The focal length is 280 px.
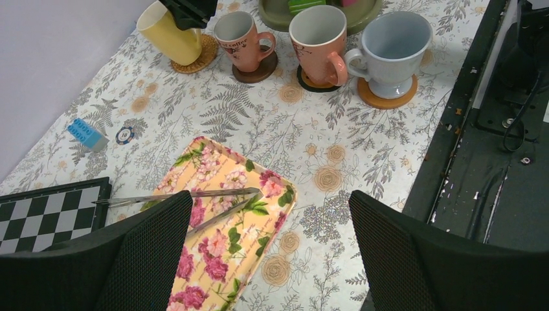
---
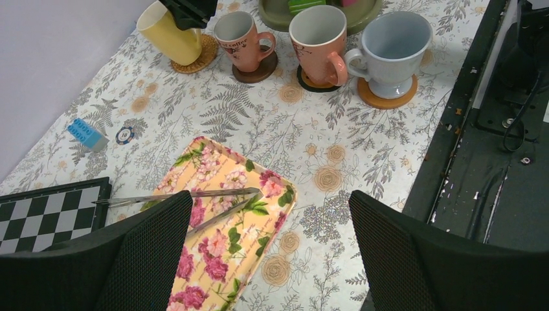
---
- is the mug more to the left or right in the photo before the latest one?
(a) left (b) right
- (b)
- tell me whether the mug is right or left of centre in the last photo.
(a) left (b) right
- (b)
